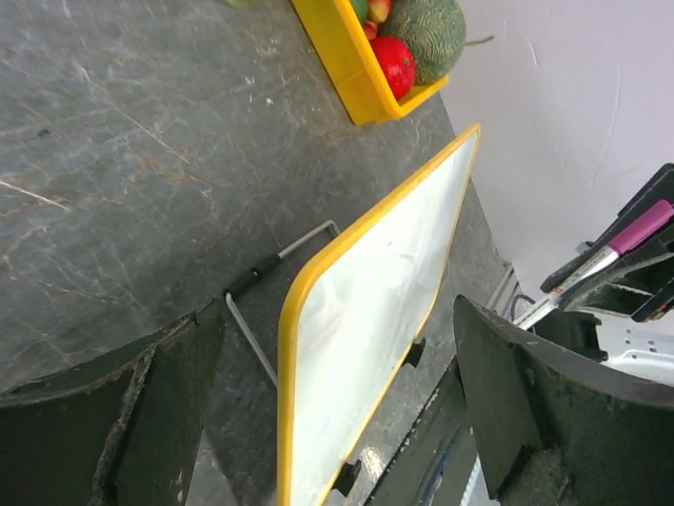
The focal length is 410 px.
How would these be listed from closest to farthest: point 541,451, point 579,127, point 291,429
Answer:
point 541,451
point 291,429
point 579,127

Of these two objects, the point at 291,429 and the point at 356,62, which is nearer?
the point at 291,429

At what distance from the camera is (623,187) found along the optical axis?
28.03 inches

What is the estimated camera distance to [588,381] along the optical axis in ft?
0.229

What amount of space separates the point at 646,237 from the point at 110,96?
36.4 cm

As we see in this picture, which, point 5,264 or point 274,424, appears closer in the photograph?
point 5,264

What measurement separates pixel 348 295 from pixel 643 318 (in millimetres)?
250

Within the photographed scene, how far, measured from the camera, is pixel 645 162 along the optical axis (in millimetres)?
686

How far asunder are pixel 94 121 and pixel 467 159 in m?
0.271

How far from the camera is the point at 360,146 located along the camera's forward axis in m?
0.489

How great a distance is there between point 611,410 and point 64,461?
0.084 m

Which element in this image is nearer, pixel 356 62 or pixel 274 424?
pixel 274 424

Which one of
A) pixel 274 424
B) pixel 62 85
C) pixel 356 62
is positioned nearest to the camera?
pixel 62 85

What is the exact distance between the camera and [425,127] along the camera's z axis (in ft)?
2.212

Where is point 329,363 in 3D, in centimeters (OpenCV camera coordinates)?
(-0.7, 5.1, 19.4)

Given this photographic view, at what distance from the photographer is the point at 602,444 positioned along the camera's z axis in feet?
0.208

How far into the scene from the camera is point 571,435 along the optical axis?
0.071 m

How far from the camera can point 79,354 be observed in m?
0.209

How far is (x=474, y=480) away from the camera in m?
0.495

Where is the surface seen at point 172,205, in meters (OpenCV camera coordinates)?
(-0.114, -0.032, 0.273)

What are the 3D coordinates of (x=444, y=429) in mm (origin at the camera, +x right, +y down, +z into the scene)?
(117, 203, 475)

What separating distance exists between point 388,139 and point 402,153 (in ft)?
0.122

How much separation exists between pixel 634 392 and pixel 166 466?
10.0cm
